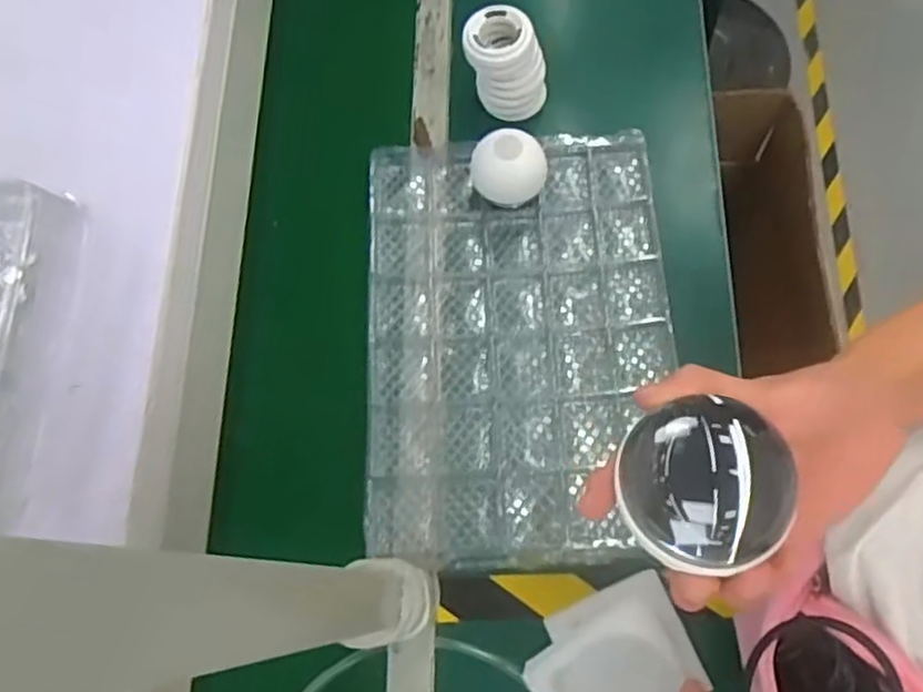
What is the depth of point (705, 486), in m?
0.307
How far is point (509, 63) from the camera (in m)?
0.780
